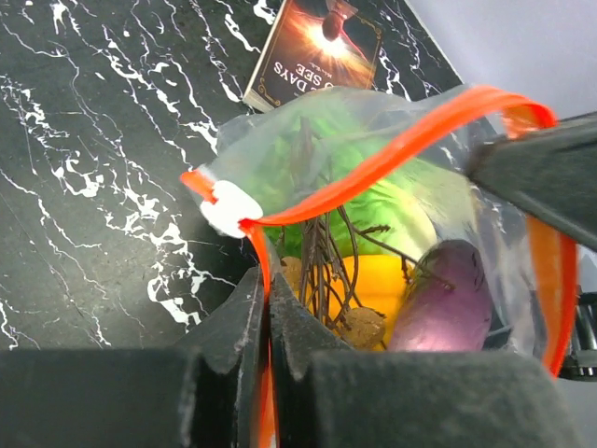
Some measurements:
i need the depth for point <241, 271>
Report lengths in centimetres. 39.4 centimetres
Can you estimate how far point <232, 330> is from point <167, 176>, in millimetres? 325 millimetres
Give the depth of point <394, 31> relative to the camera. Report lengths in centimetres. 58.0 centimetres
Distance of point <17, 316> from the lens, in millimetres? 302 millimetres
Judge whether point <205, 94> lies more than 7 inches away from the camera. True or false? True
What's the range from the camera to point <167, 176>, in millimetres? 385 millimetres
